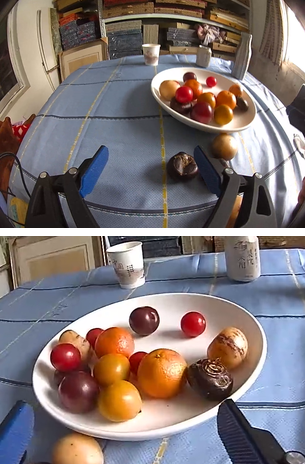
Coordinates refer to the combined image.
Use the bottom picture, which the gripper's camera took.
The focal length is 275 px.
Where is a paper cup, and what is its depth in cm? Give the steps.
Location: (127, 264)
Edges: (113, 266), (144, 263)
Apparent size = √((144 - 113)² + (266 - 263)²) = 31 px
True size ≈ 6.3 cm
Depth = focal length × true size / apparent size = 275 × 6.3 / 31 = 55.9 cm
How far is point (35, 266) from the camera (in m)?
1.524
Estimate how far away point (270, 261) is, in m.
0.499
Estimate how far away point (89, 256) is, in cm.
140.2
